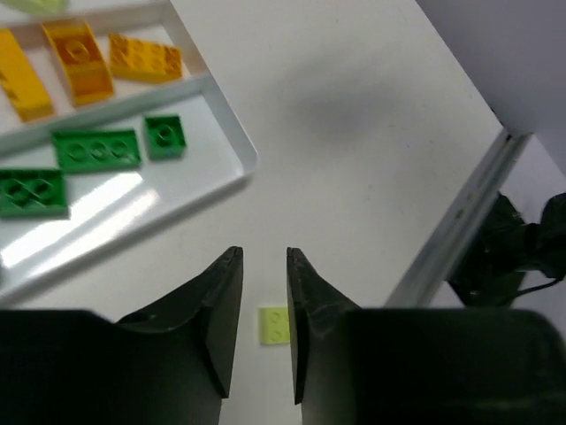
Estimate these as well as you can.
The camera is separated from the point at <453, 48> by 0.63 meters.
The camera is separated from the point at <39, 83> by 0.26 meters.
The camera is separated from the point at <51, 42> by 0.26 meters.
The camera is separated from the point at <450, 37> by 0.61 meters.
